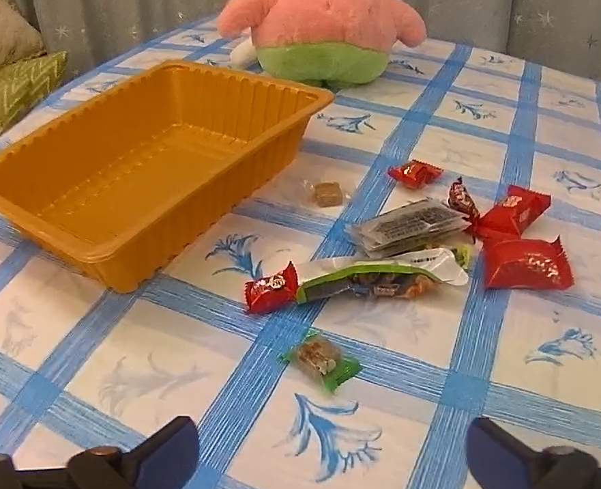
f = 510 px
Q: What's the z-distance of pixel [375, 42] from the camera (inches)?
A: 21.6 in.
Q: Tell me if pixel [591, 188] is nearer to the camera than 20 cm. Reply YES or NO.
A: NO
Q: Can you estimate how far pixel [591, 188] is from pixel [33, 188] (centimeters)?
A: Somewhere around 52.5 cm.
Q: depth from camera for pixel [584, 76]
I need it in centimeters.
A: 75.5 cm from the camera.
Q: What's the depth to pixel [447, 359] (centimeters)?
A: Estimated at 29.5 cm.
